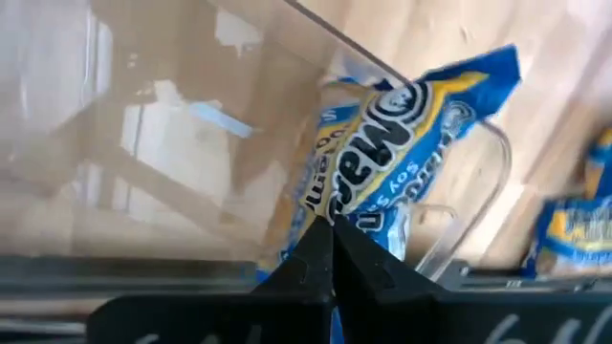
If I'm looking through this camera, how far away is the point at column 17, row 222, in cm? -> 19 centimeters
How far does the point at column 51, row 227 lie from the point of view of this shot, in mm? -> 195 millimeters
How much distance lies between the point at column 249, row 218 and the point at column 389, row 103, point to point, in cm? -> 15 centimeters
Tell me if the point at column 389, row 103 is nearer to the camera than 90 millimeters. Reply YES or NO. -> NO
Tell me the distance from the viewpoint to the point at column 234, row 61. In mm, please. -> 188 millimeters
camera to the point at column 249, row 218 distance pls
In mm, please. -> 239 millimeters
